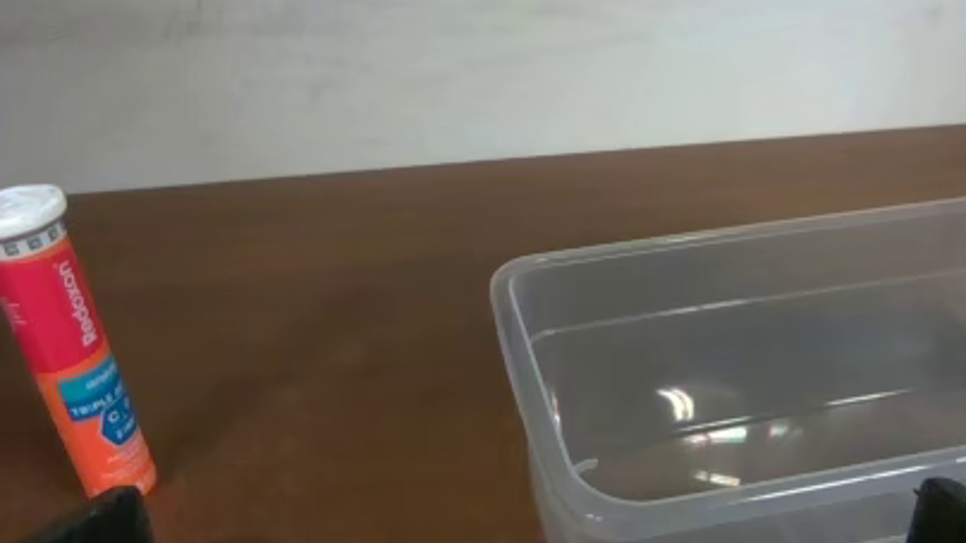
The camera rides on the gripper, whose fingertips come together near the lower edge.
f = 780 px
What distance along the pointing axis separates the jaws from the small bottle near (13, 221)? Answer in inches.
Estimated 6 in.

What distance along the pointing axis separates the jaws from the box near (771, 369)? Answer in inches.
Estimated 9 in.

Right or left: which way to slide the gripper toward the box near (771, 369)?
Pretty sure it's right.

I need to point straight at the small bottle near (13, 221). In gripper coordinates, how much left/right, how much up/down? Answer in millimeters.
You'd move 175 mm left and 31 mm down.

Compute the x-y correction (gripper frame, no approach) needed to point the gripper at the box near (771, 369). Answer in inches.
You'd move 4 in right and 5 in down.

